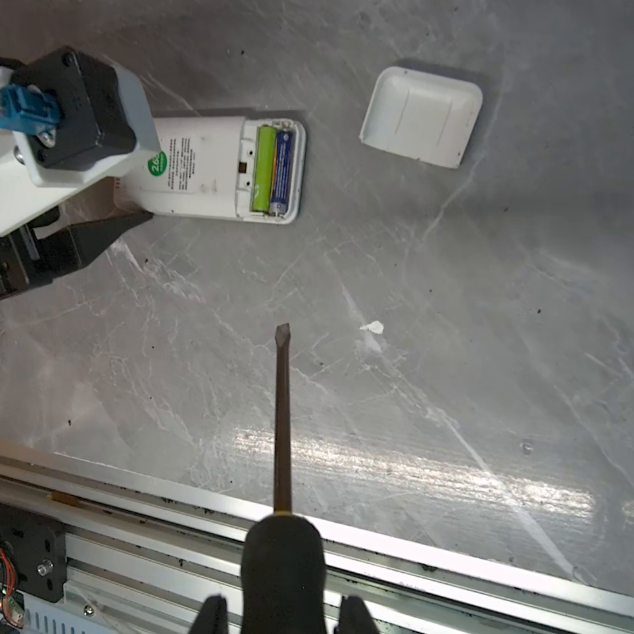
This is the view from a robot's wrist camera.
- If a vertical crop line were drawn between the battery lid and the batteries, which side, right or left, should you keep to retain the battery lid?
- Right
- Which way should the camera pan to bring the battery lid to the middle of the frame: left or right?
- Right
